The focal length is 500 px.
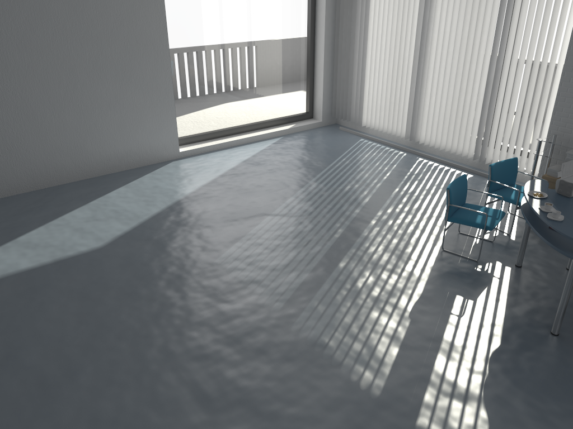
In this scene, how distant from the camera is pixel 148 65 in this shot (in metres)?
7.11

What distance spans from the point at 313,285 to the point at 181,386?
1630 mm

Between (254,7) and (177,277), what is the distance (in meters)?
5.29

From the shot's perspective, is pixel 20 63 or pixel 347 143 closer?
pixel 20 63

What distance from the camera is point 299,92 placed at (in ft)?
30.7

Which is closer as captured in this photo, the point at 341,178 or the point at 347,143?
the point at 341,178

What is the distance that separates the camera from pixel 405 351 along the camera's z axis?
387cm

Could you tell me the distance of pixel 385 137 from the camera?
348 inches

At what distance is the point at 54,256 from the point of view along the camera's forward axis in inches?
204

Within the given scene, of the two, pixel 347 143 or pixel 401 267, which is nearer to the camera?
pixel 401 267

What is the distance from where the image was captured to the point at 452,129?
7610 mm

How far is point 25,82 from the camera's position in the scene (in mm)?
6243

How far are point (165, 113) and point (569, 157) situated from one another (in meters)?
5.51

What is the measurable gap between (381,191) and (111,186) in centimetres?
373

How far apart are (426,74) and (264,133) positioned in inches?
114

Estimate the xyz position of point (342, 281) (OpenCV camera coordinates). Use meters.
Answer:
(0.53, 0.64, 4.75)

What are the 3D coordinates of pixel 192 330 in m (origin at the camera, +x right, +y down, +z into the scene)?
(-0.77, 0.96, 4.10)

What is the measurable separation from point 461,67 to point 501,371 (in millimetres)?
4933

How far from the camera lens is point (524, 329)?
4106mm

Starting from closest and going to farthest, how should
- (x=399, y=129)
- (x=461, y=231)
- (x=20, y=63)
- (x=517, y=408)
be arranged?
1. (x=517, y=408)
2. (x=461, y=231)
3. (x=20, y=63)
4. (x=399, y=129)

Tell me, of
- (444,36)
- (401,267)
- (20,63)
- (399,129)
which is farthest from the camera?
(399,129)

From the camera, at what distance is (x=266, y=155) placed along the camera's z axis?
805cm

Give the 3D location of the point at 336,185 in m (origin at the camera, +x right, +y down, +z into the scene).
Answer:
(0.69, -0.41, 6.91)
